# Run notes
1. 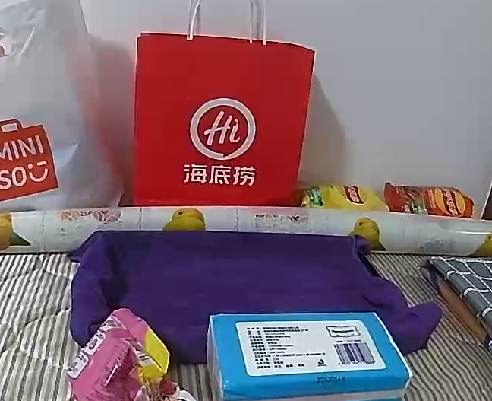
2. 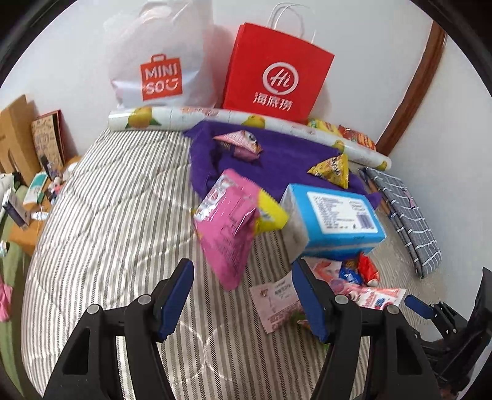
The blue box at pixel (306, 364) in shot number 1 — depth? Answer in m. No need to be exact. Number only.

0.34

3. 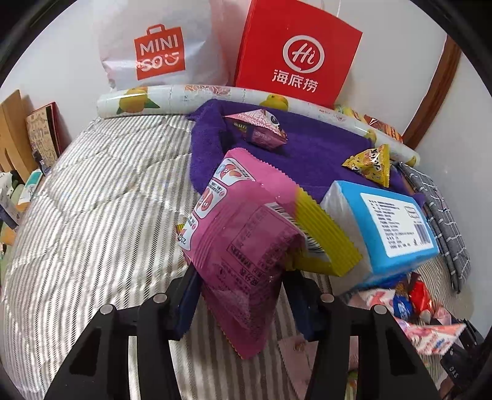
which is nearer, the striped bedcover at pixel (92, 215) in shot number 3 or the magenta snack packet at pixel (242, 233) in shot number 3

magenta snack packet

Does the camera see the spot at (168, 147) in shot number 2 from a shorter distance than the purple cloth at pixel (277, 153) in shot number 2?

Yep

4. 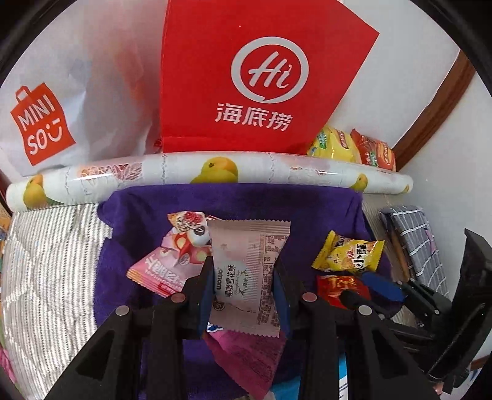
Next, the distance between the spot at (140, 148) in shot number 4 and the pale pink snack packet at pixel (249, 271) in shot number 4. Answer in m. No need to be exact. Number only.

0.22

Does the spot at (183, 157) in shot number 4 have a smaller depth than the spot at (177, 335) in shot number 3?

Nope

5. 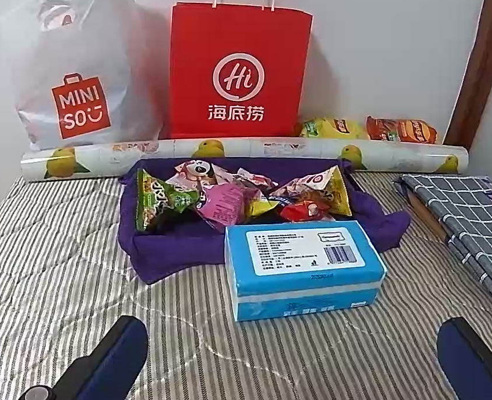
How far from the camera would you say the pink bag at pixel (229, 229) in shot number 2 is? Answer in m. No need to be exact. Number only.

0.18

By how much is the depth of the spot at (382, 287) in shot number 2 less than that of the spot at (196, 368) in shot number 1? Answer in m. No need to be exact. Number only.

0.17

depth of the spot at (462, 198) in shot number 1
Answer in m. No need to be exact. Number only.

0.79

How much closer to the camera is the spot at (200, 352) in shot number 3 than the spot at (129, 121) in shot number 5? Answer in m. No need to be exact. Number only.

0.46

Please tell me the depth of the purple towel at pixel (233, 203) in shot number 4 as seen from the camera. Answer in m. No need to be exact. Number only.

0.22

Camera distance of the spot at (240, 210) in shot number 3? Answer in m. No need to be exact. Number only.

0.08

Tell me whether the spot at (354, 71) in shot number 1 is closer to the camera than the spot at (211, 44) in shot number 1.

Nope

